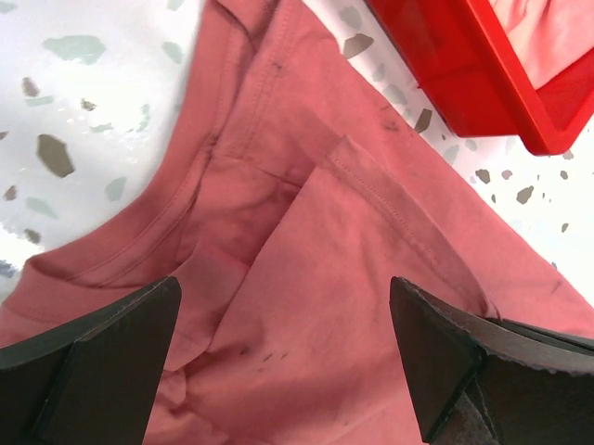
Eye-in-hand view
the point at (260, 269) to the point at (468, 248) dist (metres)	0.182
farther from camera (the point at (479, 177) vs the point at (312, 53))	point at (479, 177)
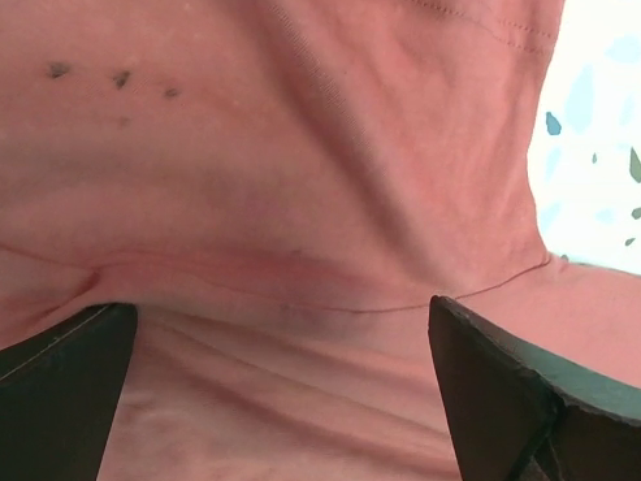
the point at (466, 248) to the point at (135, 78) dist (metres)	0.126
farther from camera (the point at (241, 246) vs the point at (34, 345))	point at (241, 246)
